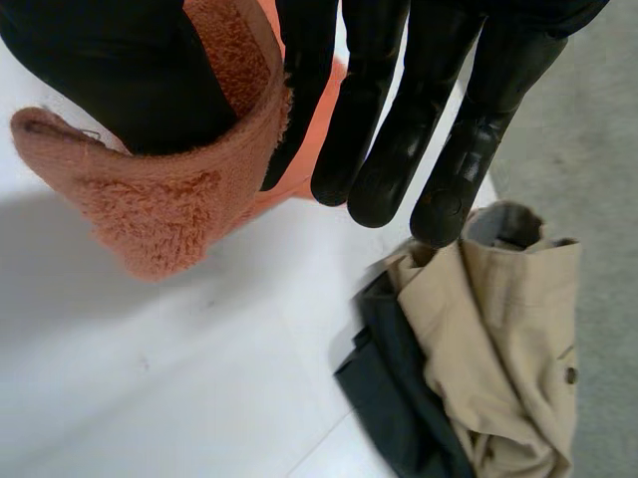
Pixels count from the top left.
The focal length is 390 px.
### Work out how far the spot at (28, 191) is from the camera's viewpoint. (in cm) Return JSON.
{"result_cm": 20.1}

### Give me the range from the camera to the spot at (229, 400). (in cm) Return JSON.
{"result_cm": 25.5}

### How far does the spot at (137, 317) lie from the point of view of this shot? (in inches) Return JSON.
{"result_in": 8.9}

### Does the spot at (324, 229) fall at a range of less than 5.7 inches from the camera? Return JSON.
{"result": false}

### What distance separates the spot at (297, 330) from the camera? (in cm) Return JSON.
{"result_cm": 30.9}

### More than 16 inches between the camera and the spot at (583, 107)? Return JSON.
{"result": true}

